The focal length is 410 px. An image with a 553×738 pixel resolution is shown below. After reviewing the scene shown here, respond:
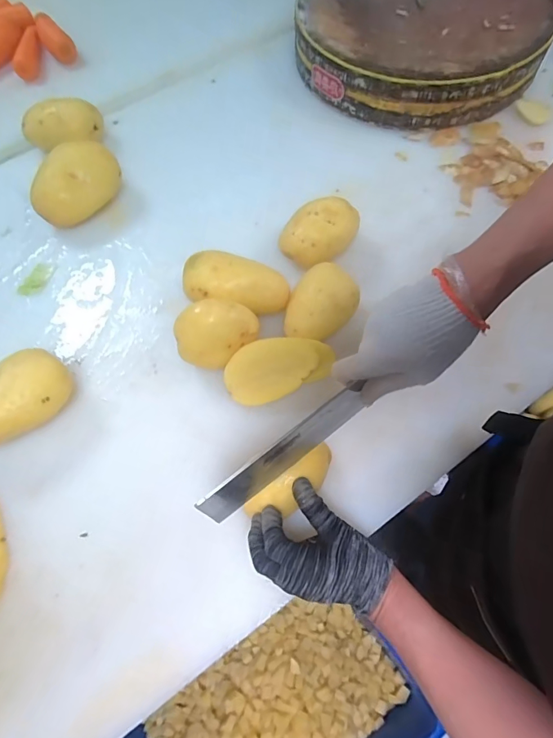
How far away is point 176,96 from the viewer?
2.524ft

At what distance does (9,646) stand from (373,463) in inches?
15.99

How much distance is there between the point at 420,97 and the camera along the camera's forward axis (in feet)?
2.167

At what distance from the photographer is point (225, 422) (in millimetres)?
485

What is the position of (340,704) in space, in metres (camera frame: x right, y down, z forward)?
(0.150, 0.789, 0.956)

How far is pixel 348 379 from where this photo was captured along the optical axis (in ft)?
1.167

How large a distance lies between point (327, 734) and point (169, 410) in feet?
2.977

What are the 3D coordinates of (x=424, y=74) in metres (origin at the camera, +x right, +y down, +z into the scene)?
(0.236, -0.471, 0.649)

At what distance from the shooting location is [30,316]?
0.560 m

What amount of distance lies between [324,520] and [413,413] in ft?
0.548

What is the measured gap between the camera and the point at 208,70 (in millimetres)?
789

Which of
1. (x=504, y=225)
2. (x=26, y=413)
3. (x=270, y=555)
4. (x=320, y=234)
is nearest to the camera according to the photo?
(x=504, y=225)

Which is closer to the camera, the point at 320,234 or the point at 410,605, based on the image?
the point at 410,605

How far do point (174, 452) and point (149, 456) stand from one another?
0.097 feet

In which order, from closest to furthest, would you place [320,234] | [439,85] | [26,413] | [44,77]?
1. [26,413]
2. [320,234]
3. [439,85]
4. [44,77]

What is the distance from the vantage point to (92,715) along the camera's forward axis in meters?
0.367

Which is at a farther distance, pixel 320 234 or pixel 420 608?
pixel 320 234

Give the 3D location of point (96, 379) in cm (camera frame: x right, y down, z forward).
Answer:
(-23.1, 1.3, 52.1)

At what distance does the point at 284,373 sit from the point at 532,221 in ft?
0.897

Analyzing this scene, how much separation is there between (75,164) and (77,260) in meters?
0.132

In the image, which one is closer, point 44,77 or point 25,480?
point 25,480

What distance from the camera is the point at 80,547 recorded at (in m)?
0.430

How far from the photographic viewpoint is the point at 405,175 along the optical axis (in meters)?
0.662
